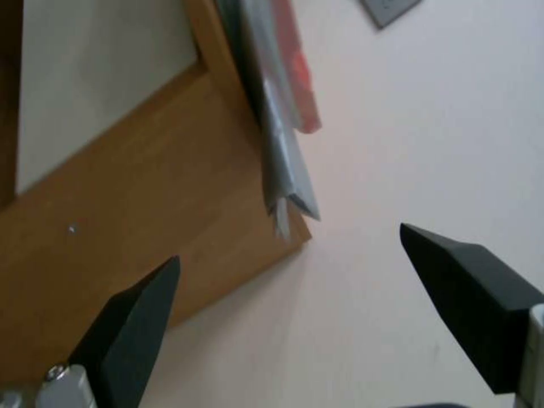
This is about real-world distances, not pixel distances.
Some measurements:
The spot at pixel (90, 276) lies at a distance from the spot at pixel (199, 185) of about 142 millimetres.
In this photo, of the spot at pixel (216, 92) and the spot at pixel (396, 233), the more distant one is the spot at pixel (396, 233).
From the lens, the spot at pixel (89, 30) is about 197 millimetres away.
